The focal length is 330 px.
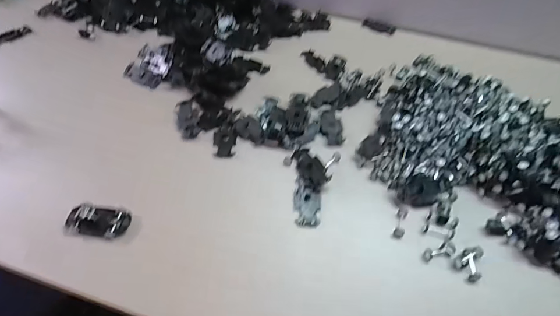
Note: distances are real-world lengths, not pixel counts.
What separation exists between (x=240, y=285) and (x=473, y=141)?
0.331 m

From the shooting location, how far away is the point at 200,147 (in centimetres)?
43.0

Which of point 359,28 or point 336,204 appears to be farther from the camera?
point 359,28

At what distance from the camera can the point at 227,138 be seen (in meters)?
0.441

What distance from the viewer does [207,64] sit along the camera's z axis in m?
0.491

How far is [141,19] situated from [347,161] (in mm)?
451

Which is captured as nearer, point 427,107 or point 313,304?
point 313,304

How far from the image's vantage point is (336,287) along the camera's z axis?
34.9 centimetres

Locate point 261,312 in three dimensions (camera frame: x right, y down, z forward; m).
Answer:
(-0.019, 0.162, 0.351)

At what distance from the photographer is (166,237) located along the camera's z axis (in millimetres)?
361

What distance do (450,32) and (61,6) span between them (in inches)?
40.38

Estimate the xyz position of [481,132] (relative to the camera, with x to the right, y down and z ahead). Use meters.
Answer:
(0.246, -0.032, 0.410)

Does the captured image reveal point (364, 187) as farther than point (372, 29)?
No

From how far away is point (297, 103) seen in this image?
1.546 ft

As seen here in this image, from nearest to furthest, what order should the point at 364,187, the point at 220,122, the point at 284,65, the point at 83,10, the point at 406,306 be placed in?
the point at 406,306 → the point at 364,187 → the point at 220,122 → the point at 284,65 → the point at 83,10

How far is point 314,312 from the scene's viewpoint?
0.344 metres

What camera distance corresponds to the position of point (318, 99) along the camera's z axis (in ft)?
1.629

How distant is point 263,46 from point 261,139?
22.4 cm

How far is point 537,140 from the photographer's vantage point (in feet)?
1.371

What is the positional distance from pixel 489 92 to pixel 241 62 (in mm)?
363

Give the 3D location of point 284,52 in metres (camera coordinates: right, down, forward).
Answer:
(0.008, -0.184, 0.584)

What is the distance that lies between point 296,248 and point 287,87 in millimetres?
254

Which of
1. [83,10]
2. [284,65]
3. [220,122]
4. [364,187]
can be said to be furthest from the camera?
[83,10]
